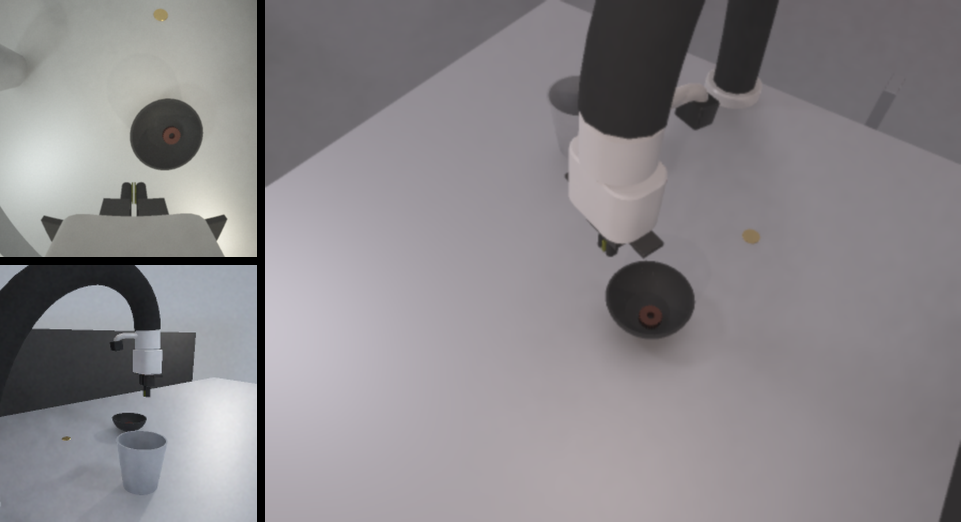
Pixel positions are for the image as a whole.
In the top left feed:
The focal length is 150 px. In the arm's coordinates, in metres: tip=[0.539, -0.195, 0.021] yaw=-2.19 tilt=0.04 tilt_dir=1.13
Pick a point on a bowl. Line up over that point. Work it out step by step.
Bowl: at (153, 130)
Spot straight below the gripper: (136, 149)
Error right in the picture ≈ 0.025 m
Error up in the picture ≈ 0.032 m
Picture right, in the arm's axes = (cos(yaw), sin(yaw)) = (cos(-2.19), sin(-2.19)) = (-0.580, -0.814)
Picture up, in the arm's axes = (-sin(yaw), cos(yaw)) = (0.814, -0.580)
Move = error right * picture right + error up * picture up = 0.025 * (-0.580, -0.814) + 0.032 * (0.814, -0.580) = (0.012, -0.039) m
Target = tip + move = (0.539, -0.195) + (0.012, -0.039) = (0.551, -0.234) m
Distance to move = sqrt(0.012^2 + (-0.039)^2) = 0.041 m
Lined up before the move (within 0.02 m)? 0.041 >= 0.02, so no
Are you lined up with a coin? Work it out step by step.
Coin: at (161, 14)
Spot straight below the gripper: (136, 149)
Error right in the picture ≈ 0.040 m
Error up in the picture ≈ 0.211 m
Picture right, in the arm's axes = (cos(yaw), sin(yaw)) = (cos(-2.19), sin(-2.19)) = (-0.580, -0.814)
Picture up, in the arm's axes = (-sin(yaw), cos(yaw)) = (0.814, -0.580)
Move = error right * picture right + error up * picture up = 0.040 * (-0.580, -0.814) + 0.211 * (0.814, -0.580) = (0.149, -0.155) m
Target = tip + move = (0.539, -0.195) + (0.149, -0.155) = (0.688, -0.350) m
Distance to move = sqrt(0.149^2 + (-0.155)^2) = 0.215 m
Lined up (within 0.02 m)? 0.215 >= 0.02, so no
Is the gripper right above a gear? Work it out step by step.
Gear: at (173, 138)
Spot straight below the gripper: (136, 149)
Error right in the picture ≈ 0.055 m
Error up in the picture ≈ 0.022 m
Picture right, in the arm's axes = (cos(yaw), sin(yaw)) = (cos(-2.19), sin(-2.19)) = (-0.580, -0.814)
Picture up, in the arm's axes = (-sin(yaw), cos(yaw)) = (0.814, -0.580)
Move = error right * picture right + error up * picture up = 0.055 * (-0.580, -0.814) + 0.022 * (0.814, -0.580) = (-0.014, -0.058) m
Target = tip + move = (0.539, -0.195) + (-0.014, -0.058) = (0.525, -0.253) m
Distance to move = sqrt((-0.014)^2 + (-0.058)^2) = 0.060 m
Lined up (within 0.02 m)? 0.060 >= 0.02, so no
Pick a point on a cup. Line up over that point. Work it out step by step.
Cup: at (3, 70)
Spot straight below the gripper: (136, 149)
Error right in the picture ≈ -0.188 m
Error up in the picture ≈ 0.128 m
Picture right, in the arm's axes = (cos(yaw), sin(yaw)) = (cos(-2.19), sin(-2.19)) = (-0.580, -0.814)
Picture up, in the arm's axes = (-sin(yaw), cos(yaw)) = (0.814, -0.580)
Move = error right * picture right + error up * picture up = -0.188 * (-0.580, -0.814) + 0.128 * (0.814, -0.580) = (0.213, 0.079) m
Target = tip + move = (0.539, -0.195) + (0.213, 0.079) = (0.752, -0.116) m
Distance to move = sqrt(0.213^2 + 0.079^2) = 0.227 m
Lined up before the move (within 0.02 m)? 0.227 >= 0.02, so no
